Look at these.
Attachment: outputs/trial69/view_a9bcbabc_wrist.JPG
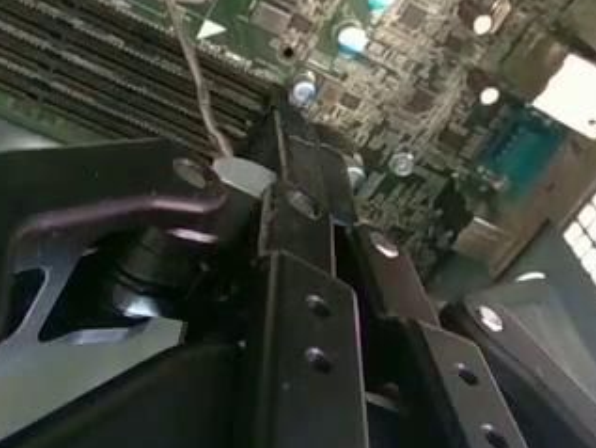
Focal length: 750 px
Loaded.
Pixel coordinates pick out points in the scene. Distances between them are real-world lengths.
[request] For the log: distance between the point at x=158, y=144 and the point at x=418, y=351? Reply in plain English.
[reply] A straight line from the point at x=158, y=144 to the point at x=418, y=351 would be 4.8 cm long.
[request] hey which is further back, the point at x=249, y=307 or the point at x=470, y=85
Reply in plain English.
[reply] Between the point at x=249, y=307 and the point at x=470, y=85, the more distant from the lens is the point at x=470, y=85.
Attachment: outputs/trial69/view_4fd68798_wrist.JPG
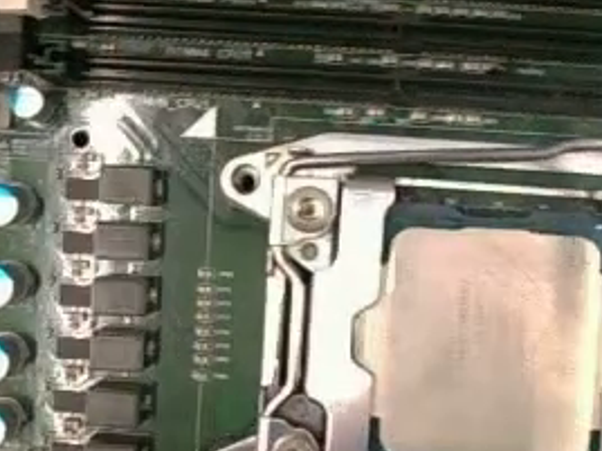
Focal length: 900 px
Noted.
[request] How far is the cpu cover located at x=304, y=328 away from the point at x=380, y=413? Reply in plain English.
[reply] The actual distance between the cpu cover located at x=304, y=328 and the point at x=380, y=413 is close to 2.1 cm.
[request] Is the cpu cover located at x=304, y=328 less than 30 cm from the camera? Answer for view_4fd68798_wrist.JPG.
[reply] Yes.
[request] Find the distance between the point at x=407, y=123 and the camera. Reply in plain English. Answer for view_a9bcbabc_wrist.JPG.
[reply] The distance from the camera to the point at x=407, y=123 is 23.2 cm.
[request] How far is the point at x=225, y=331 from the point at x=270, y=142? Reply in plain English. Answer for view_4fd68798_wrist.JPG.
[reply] Measured in 3D, the distance from the point at x=225, y=331 to the point at x=270, y=142 is 3.7 cm.
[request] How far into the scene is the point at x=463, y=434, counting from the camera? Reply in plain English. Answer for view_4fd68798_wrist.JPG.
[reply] Relative to the camera, the point at x=463, y=434 sits at a depth of 16.2 cm.
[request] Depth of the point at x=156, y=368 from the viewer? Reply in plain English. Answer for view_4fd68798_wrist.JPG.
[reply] Seen from the camera, the point at x=156, y=368 lies at a depth of 17.1 cm.
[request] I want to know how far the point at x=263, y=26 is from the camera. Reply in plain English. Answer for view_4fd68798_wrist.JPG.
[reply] The scene depth at the point at x=263, y=26 is 16.9 cm.
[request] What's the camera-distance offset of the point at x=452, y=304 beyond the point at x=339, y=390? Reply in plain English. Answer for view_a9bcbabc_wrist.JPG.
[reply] The range offset of the point at x=452, y=304 beyond the point at x=339, y=390 is 4.0 cm.
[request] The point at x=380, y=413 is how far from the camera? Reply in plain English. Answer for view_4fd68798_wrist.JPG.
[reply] The distance between the lens and the point at x=380, y=413 is 16.3 cm.
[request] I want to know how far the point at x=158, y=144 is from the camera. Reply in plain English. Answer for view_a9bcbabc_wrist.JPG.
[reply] The point at x=158, y=144 sits 11.0 cm from the camera.
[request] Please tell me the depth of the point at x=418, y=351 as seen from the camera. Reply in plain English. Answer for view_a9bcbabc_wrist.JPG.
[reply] The point at x=418, y=351 has a depth from the camera of 9.6 cm.
